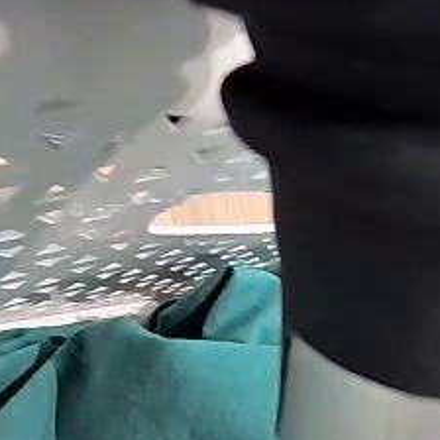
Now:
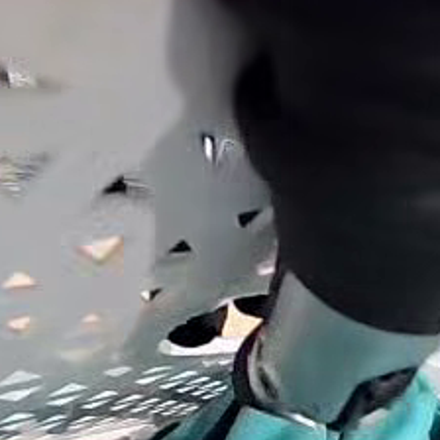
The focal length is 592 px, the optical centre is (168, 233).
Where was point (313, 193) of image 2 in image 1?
on the gripper
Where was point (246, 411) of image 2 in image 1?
on the gripper
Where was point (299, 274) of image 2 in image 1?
on the gripper
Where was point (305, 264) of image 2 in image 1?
on the gripper
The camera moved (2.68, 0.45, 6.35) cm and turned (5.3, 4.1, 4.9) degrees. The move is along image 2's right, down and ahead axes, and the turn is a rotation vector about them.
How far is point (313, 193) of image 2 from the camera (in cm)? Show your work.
In image 1: it moves with the camera, so can't triangulate
Depth: about 6.0 cm
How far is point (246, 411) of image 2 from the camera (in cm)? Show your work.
In image 1: it moves with the camera, so can't triangulate
Depth: about 9.2 cm
